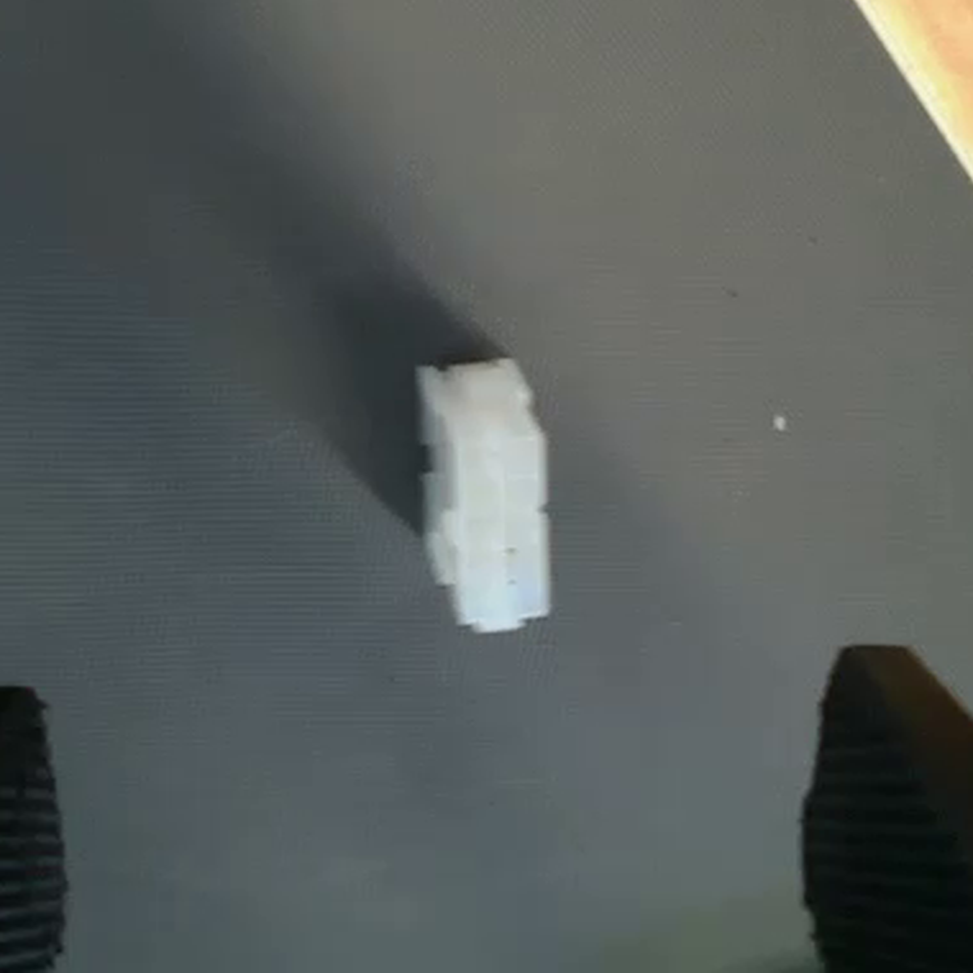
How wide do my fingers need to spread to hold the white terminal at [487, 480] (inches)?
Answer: 0.6 in
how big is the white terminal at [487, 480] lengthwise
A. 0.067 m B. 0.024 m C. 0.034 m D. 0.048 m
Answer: C
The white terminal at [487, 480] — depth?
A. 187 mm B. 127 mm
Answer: A
